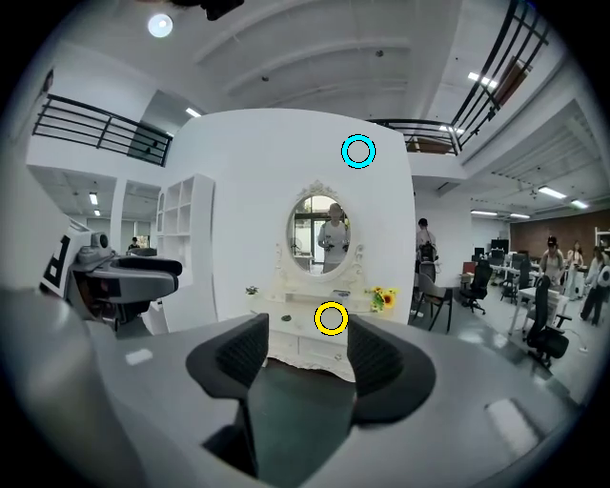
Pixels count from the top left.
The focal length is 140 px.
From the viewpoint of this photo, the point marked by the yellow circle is 75.4 centimeters away.
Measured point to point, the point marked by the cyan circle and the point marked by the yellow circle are 115.5 centimeters apart.
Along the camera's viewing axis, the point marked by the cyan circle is 92.4 centimeters out.
